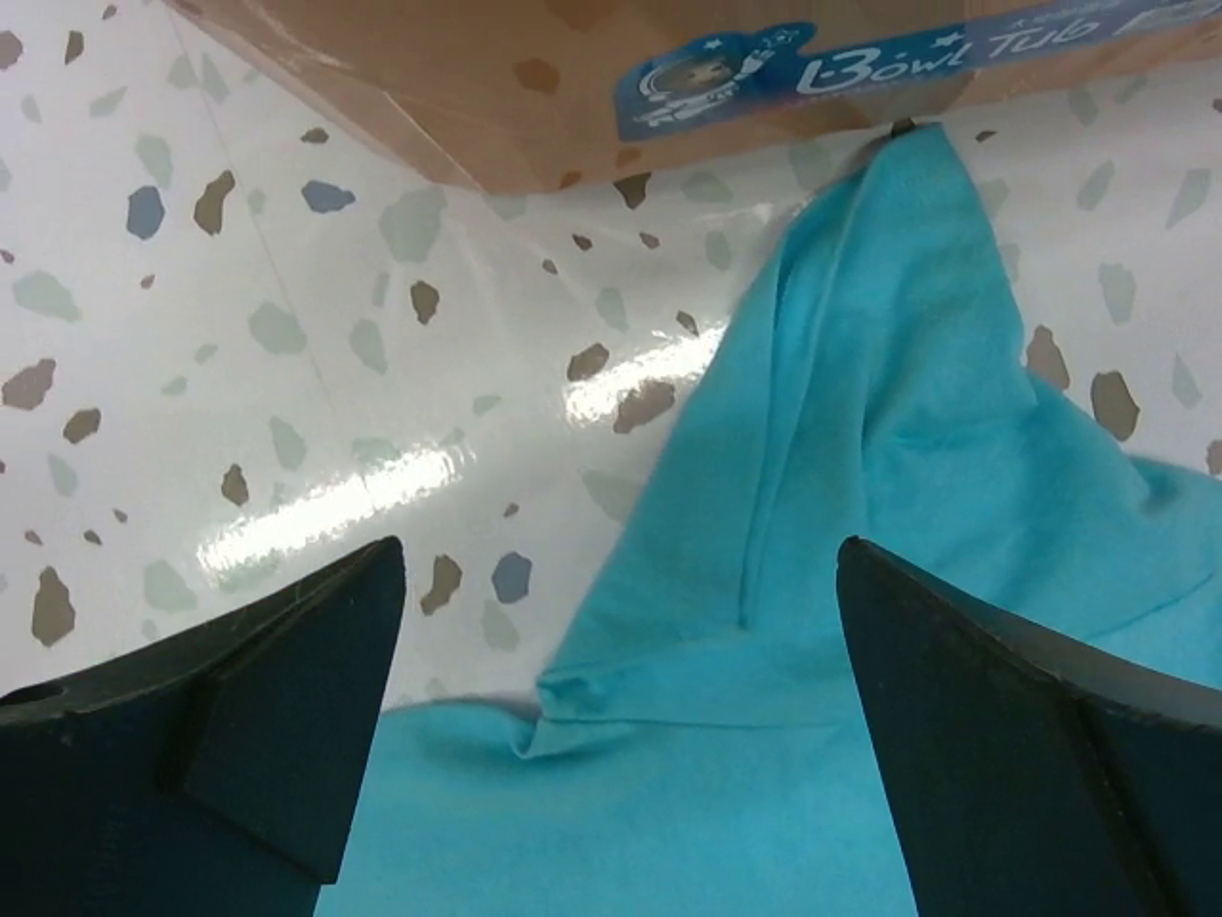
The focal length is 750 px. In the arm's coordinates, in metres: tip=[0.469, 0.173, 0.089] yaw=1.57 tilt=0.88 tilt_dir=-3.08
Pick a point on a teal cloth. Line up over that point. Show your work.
Teal cloth: pixel (694, 774)
Spot straight below the gripper: (640, 532)
Gap right in the picture ≈ 0.015 m
Gap up in the picture ≈ -0.075 m
Picture right, in the arm's axes = (cos(yaw), sin(yaw)) = (cos(1.57), sin(1.57)) = (0.001, 1.000)
Picture up, in the arm's axes = (-sin(yaw), cos(yaw)) = (-1.000, 0.001)
Move = gap right × picture right + gap up × picture up = 0.015 × (0.001, 1.000) + (-0.075) × (-1.000, 0.001) = (0.075, 0.015) m
Goal = tip + move = (0.469, 0.173) + (0.075, 0.015) = (0.544, 0.188) m
Length of the move = √(0.075² + 0.015²) = 0.076 m
Lined up already (within 0.02 m)? 0.076 ≥ 0.02, so no
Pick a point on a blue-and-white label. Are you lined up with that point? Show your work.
Blue-and-white label: pixel (728, 75)
Spot straight below the gripper: (640, 532)
Gap right in the picture ≈ 0.021 m
Gap up in the picture ≈ 0.088 m
Picture right, in the arm's axes = (cos(yaw), sin(yaw)) = (cos(1.57), sin(1.57)) = (0.001, 1.000)
Picture up, in the arm's axes = (-sin(yaw), cos(yaw)) = (-1.000, 0.001)
Move = gap right × picture right + gap up × picture up = 0.021 × (0.001, 1.000) + 0.088 × (-1.000, 0.001) = (-0.088, 0.021) m
Goal = tip + move = (0.469, 0.173) + (-0.088, 0.021) = (0.381, 0.194) m
Length of the move = √((-0.088)² + 0.021²) = 0.090 m
Lined up (within 0.02 m)? 0.090 ≥ 0.02, so no
